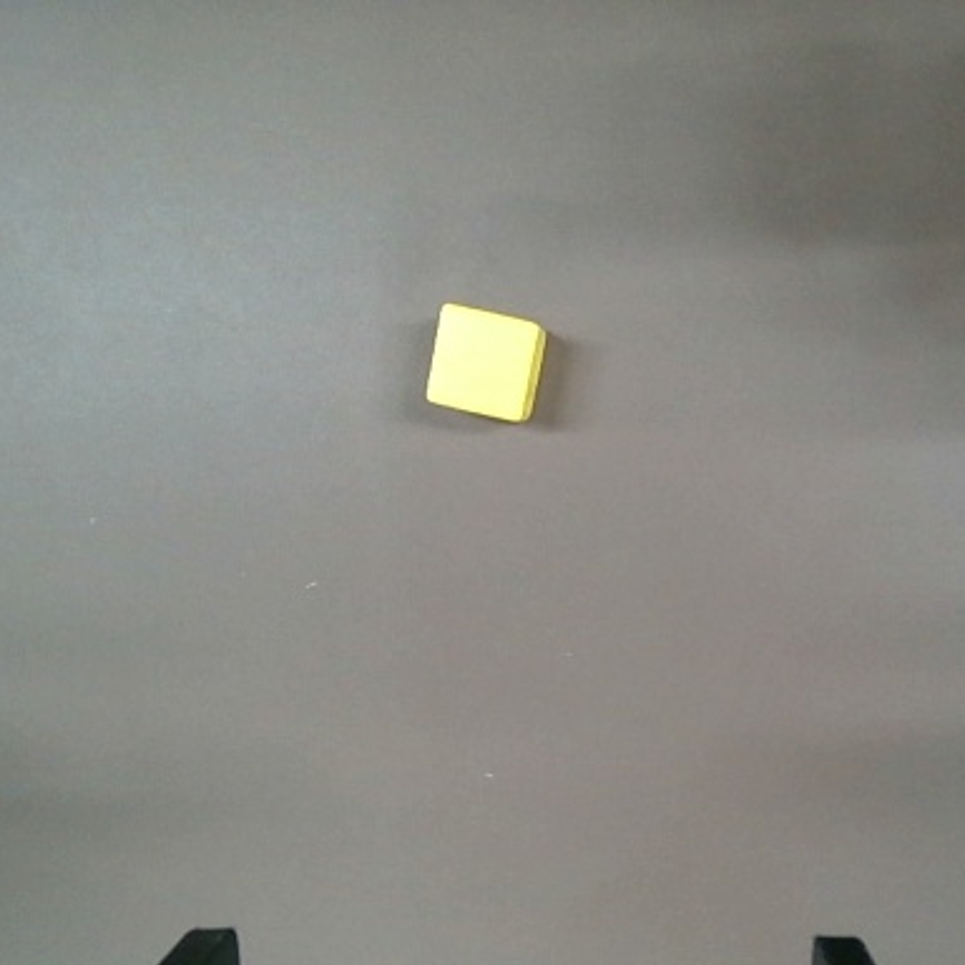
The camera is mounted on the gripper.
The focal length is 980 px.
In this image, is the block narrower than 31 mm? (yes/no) no
